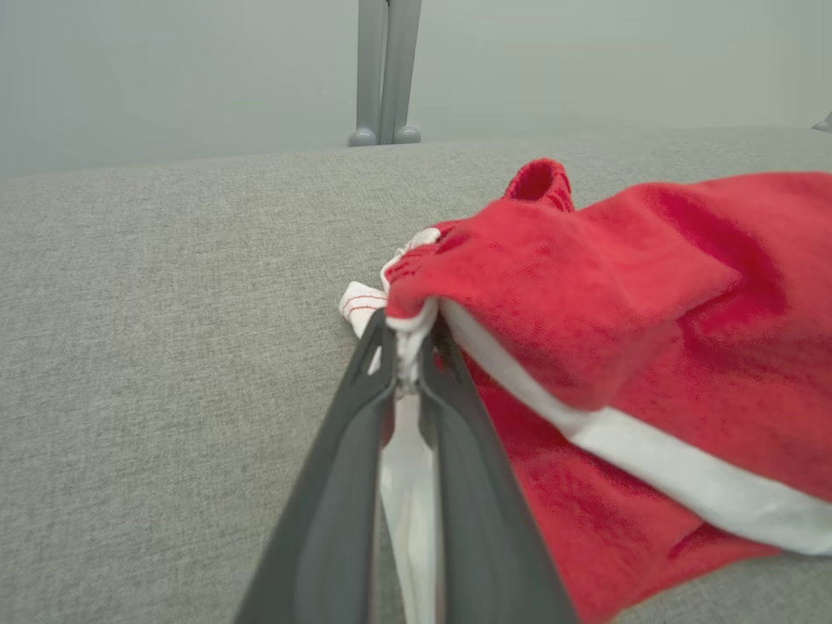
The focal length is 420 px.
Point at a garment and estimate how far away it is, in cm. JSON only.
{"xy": [699, 328], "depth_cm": 10.6}
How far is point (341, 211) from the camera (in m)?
0.24
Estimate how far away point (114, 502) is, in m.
0.13
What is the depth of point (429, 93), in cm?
58.4
